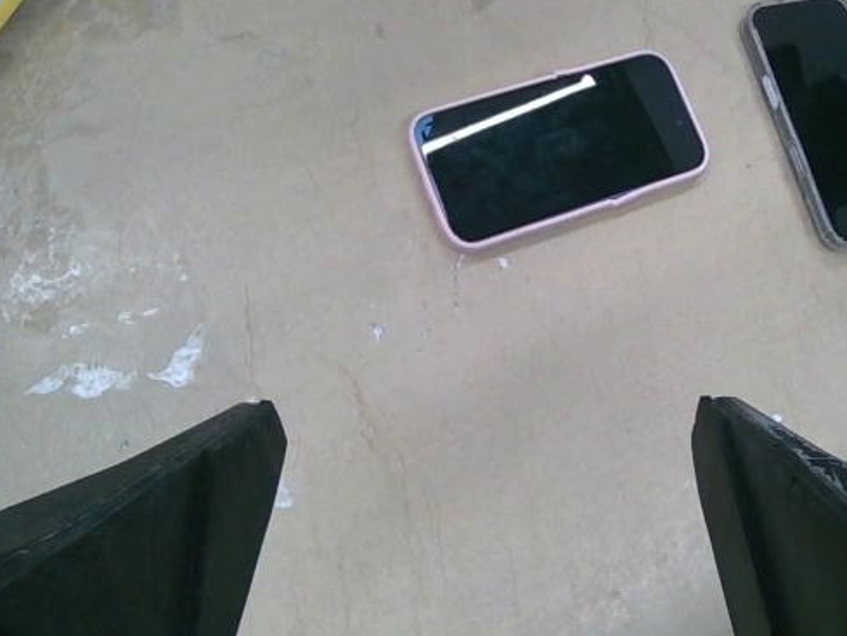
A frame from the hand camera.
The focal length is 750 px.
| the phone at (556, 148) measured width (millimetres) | 74 |
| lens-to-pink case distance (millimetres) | 385 |
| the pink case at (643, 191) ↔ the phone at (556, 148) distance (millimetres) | 50 |
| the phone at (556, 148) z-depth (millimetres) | 380 |
